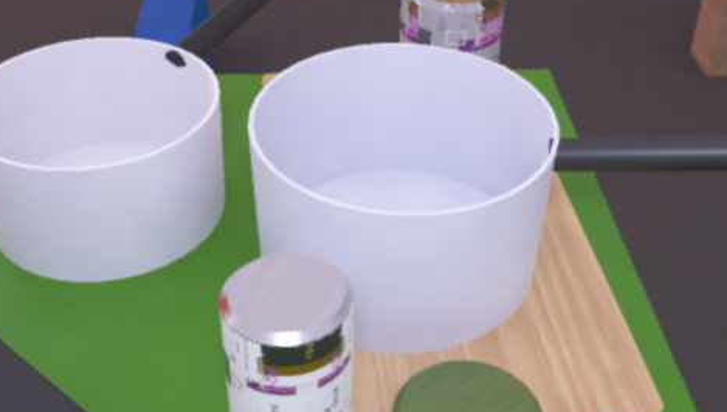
the spot at (577, 120) depth (from camera) (centimeters):
241.9
the pot at (107, 124) depth from viewpoint (centimeters):
78.6
the can at (289, 369) depth estimate (centimeters):
47.7
